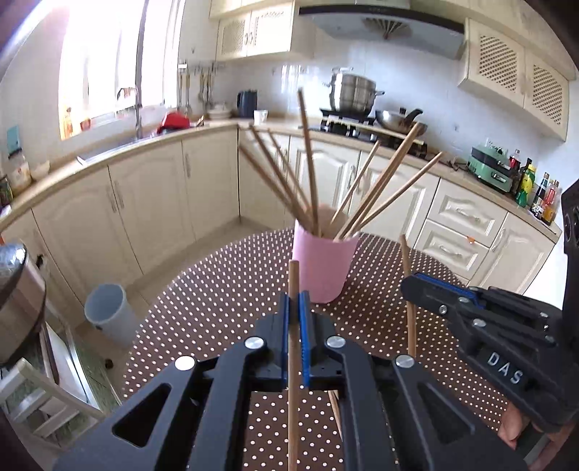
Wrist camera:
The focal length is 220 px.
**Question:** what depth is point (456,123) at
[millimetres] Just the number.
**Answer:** 996

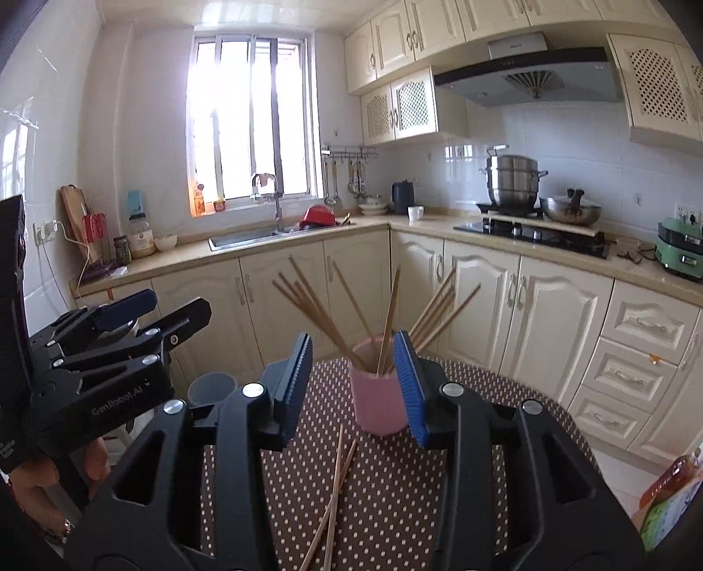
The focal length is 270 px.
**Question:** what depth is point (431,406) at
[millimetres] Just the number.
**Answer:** 75

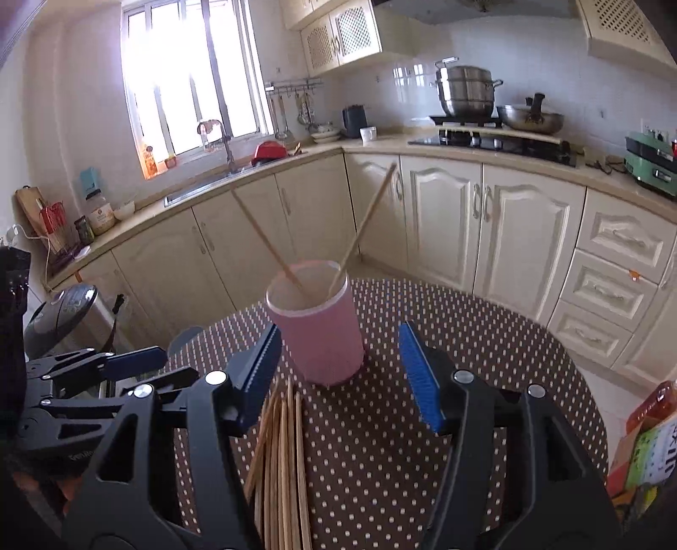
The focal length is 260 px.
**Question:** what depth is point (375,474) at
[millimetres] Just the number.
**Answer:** 167

